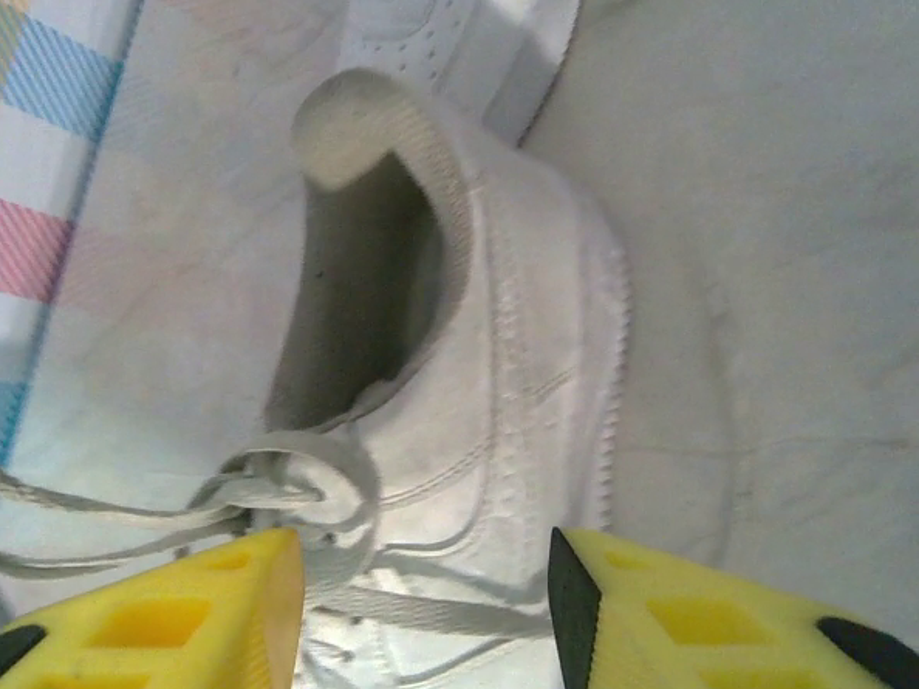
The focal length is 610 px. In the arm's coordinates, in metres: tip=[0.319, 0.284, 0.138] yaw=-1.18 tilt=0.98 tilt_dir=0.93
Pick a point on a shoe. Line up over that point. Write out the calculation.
Shoe: pixel (474, 30)
Going straight down, the gripper lands at: (673, 547)
Error right in the picture ≈ -0.028 m
Error up in the picture ≈ 0.178 m
Picture right, in the arm's axes = (cos(yaw), sin(yaw)) = (cos(-1.18), sin(-1.18)) = (0.381, -0.925)
Picture up, in the arm's axes = (-sin(yaw), cos(yaw)) = (0.925, 0.381)
Move = error right · picture right + error up · picture up = -0.028 · (0.381, -0.925) + 0.178 · (0.925, 0.381) = (0.154, 0.094) m
Target = tip + move = (0.319, 0.284) + (0.154, 0.094) = (0.473, 0.378) m
Length of the move = √(0.154² + 0.094²) = 0.180 m
Lined up before the move (within 0.02 m)? 0.180 ≥ 0.02, so no
